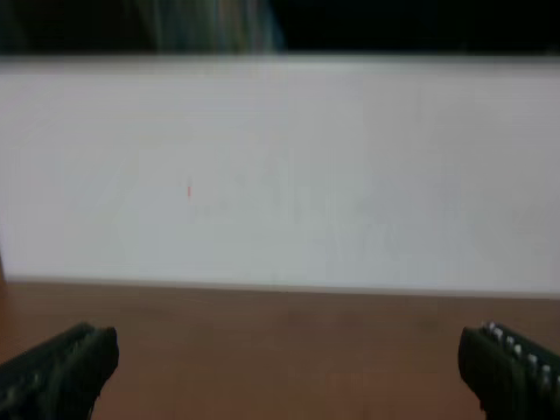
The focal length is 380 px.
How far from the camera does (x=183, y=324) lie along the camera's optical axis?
0.53m

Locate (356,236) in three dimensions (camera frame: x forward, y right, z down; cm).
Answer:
(63.6, 12.9, 4.4)

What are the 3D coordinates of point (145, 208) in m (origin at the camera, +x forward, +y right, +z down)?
(0.652, -0.229, -0.003)

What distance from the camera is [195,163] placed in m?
0.62

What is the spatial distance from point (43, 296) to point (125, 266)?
0.13m

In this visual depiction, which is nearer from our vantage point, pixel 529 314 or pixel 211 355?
pixel 211 355

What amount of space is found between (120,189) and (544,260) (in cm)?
72.5

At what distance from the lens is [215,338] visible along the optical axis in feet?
1.63

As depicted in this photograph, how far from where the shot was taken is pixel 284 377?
427 millimetres

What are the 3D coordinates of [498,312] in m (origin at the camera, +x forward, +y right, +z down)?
(0.554, 0.328, 0.153)

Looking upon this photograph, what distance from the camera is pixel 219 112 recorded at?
599mm

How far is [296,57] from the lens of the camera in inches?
22.61

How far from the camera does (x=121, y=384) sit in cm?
41.7

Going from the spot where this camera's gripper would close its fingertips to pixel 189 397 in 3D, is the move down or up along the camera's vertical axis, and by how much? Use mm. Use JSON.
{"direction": "down", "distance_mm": 162}

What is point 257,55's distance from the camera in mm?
582

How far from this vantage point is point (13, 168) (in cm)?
65.2

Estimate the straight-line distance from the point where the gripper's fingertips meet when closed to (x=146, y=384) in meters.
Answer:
0.39

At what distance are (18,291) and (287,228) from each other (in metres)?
0.45

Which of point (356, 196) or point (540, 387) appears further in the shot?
point (356, 196)

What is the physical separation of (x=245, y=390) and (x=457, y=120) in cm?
48.4

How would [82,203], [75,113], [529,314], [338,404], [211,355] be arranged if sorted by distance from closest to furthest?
[338,404] < [211,355] < [529,314] < [75,113] < [82,203]

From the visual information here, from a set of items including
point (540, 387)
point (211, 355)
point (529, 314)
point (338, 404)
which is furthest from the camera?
point (529, 314)

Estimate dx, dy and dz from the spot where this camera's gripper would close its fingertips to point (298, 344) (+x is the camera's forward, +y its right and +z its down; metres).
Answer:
(0.388, 0.022, 0.138)

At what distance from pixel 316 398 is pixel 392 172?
1.182ft

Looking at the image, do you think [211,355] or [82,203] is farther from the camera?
[82,203]

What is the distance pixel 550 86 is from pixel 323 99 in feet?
1.11

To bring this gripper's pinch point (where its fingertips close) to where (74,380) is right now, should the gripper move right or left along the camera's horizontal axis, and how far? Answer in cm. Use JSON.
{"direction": "left", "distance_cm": 4.7}
